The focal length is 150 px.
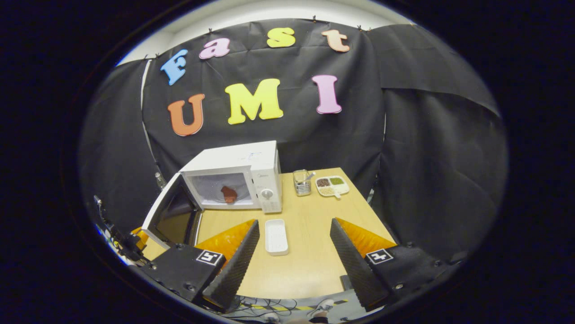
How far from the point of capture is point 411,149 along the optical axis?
67.0 centimetres

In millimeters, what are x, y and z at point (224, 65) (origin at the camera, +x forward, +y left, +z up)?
(656, 442, 776)

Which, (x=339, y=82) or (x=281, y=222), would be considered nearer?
(x=281, y=222)

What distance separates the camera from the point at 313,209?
0.581 meters

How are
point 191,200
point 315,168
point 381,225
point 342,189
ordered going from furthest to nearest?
point 315,168 > point 342,189 > point 191,200 > point 381,225

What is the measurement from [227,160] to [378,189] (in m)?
1.228

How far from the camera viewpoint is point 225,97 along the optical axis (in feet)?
2.555

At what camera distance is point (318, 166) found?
1.023m

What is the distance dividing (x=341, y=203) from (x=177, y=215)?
2.303 feet

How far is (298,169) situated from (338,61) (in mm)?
940

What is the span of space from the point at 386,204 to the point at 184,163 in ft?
5.483

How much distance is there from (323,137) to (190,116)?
934mm

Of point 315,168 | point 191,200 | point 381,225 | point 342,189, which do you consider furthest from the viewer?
point 315,168

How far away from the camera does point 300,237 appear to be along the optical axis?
0.451 metres

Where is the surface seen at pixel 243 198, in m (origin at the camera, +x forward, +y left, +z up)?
(0.616, 0.212, -0.165)

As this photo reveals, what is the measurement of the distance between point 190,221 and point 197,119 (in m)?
0.729

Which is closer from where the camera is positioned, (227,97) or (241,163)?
(241,163)

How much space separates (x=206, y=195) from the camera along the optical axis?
2.022 feet

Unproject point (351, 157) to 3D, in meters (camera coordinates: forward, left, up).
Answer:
(1.001, -0.454, 0.075)

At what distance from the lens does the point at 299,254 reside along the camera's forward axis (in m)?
0.383

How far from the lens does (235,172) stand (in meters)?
0.483

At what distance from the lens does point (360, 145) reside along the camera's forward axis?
3.128ft

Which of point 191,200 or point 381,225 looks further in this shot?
point 191,200
